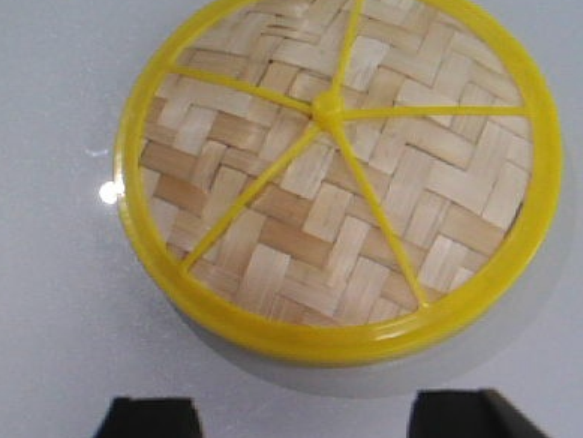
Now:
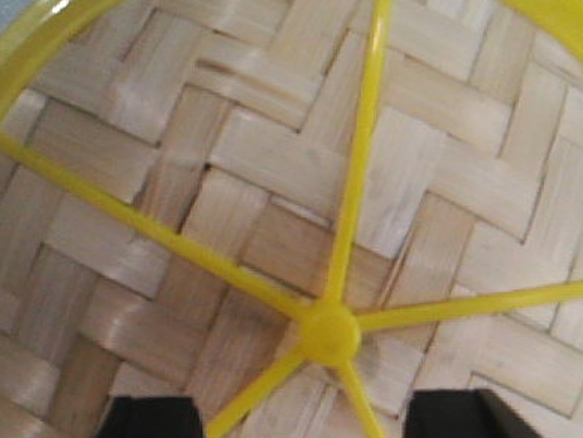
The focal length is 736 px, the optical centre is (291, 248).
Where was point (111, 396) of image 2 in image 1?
[222, 164]
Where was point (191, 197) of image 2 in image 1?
[263, 73]
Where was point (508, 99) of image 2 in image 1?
[422, 34]
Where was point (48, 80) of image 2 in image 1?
[197, 42]
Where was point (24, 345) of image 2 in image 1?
[179, 149]
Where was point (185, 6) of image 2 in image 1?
[263, 9]
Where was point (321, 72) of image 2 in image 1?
[326, 25]
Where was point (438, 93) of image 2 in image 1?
[385, 31]
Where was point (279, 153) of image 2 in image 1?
[306, 54]
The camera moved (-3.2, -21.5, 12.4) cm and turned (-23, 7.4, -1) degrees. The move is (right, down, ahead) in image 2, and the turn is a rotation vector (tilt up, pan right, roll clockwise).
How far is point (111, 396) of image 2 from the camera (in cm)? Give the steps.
Match in image 1: (222, 164)
Lens distortion: small
Without the rotation = (222, 164) rotated by (23, -7.4, 1) degrees = (110, -178)
Parallax in y = -178 - 396 = -574 px
Pixels from centre = -178 - 248 = -426 px
Depth = (focal length * move down - pixels from centre * move ahead) / parallax = (736 * (-21.5) - (-426) * 12.4) / (-574) = (-15824 - (-5282.4)) / (-574) = -10541.6 / (-574) = 18.4 cm
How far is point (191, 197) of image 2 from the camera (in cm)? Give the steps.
Match in image 1: (263, 73)
Lens distortion: small
Without the rotation = (263, 73) rotated by (23, -7.4, 1) degrees = (156, -302)
Parallax in y = -302 - 197 = -499 px
Pixels from centre = -302 - 248 = -550 px
Depth = (focal length * move down - pixels from centre * move ahead) / parallax = (736 * (-21.5) - (-550) * 12.4) / (-499) = (-15824 - (-6820)) / (-499) = -9004 / (-499) = 18.0 cm
